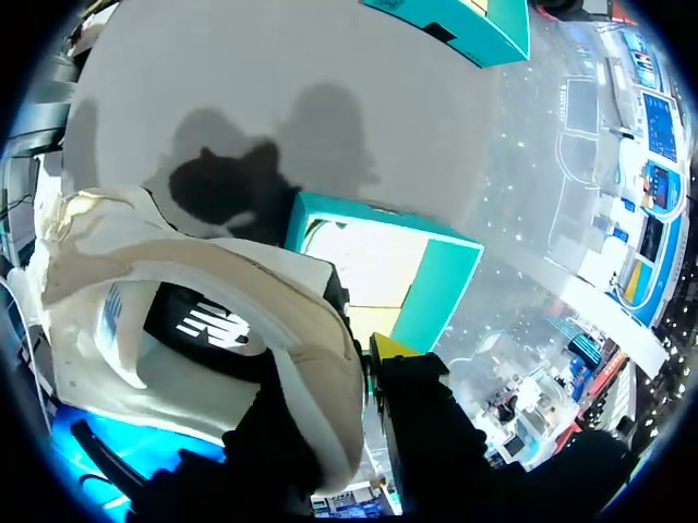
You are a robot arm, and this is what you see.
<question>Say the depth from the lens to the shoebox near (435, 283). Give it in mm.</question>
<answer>approx. 437 mm</answer>
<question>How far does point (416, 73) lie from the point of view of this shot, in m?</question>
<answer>approx. 0.325 m</answer>
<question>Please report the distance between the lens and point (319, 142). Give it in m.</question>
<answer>approx. 0.342 m</answer>
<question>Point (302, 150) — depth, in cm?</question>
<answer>approx. 34.1 cm</answer>
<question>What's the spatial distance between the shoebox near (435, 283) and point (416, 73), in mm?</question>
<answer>approx. 415 mm</answer>
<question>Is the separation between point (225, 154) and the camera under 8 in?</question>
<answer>no</answer>
